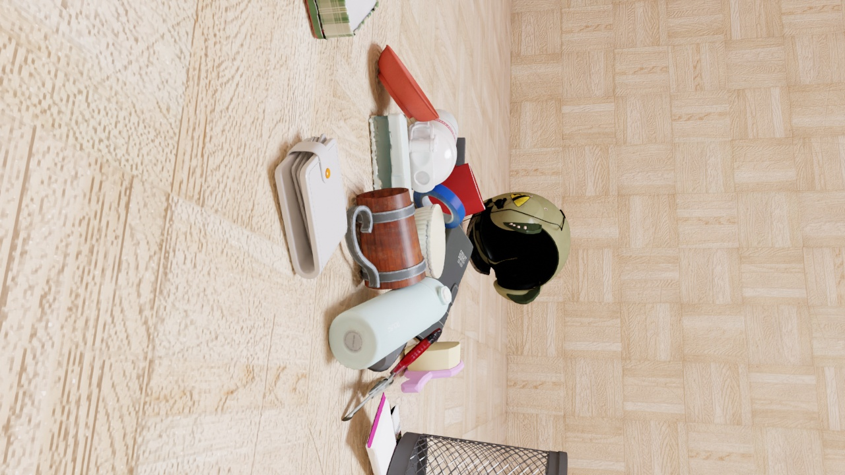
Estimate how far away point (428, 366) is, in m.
0.91
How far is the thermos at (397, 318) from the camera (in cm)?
73.3
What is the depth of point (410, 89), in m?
0.82
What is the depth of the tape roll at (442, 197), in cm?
97.7
